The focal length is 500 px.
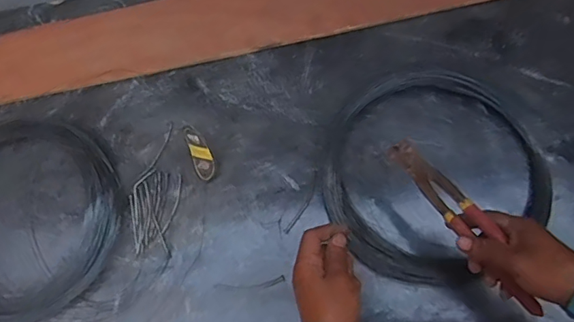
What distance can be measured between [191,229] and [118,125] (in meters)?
0.199

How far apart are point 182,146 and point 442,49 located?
1.352 feet

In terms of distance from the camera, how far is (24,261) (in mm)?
705

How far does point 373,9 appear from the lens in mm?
760

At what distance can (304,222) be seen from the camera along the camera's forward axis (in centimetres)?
69.3

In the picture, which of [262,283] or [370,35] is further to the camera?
[370,35]

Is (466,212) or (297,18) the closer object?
(466,212)

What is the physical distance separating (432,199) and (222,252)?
29.3 centimetres

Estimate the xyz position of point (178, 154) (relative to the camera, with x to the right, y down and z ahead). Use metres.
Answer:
(-0.162, -0.010, 0.726)

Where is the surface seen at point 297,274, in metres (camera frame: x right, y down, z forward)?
(0.010, 0.115, 0.513)

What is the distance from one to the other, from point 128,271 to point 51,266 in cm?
11.7

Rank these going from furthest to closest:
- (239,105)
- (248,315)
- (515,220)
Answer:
(239,105)
(248,315)
(515,220)

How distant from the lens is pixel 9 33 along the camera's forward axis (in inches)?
30.72

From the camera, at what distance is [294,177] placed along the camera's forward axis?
0.709m

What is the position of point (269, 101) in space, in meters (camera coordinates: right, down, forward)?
(-0.026, -0.090, 0.741)

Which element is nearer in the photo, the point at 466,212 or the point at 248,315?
the point at 466,212

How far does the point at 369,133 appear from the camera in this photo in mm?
719

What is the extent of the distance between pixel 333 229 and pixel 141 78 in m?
0.409

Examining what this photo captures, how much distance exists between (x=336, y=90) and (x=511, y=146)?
0.823ft

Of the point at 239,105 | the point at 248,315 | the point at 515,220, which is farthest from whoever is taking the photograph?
the point at 239,105

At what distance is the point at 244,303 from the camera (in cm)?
67.3

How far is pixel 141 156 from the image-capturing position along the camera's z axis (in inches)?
28.61

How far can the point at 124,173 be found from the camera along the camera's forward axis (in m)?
0.719
